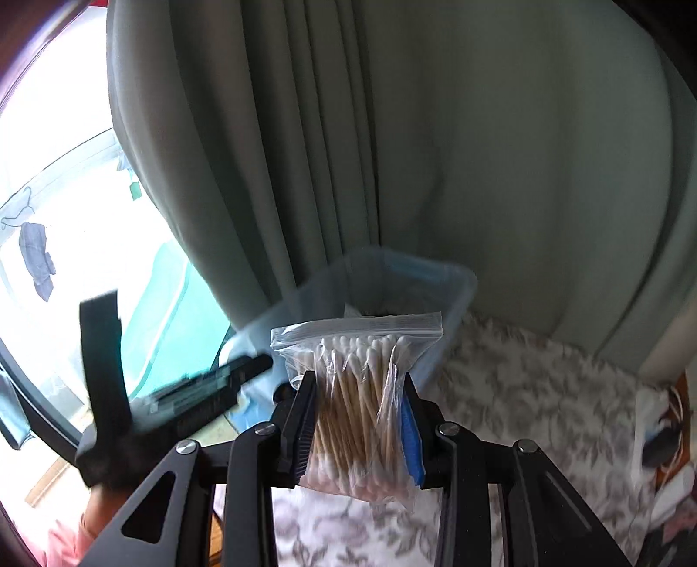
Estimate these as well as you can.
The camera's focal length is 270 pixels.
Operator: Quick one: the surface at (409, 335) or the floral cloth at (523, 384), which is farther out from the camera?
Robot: floral cloth at (523, 384)
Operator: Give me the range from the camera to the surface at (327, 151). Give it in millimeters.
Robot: 325
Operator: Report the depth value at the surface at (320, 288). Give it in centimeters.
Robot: 38.8
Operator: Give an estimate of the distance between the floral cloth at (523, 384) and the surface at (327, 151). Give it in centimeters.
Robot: 44.6
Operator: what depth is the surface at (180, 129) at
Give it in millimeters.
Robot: 198
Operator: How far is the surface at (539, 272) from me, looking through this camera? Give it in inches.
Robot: 13.0
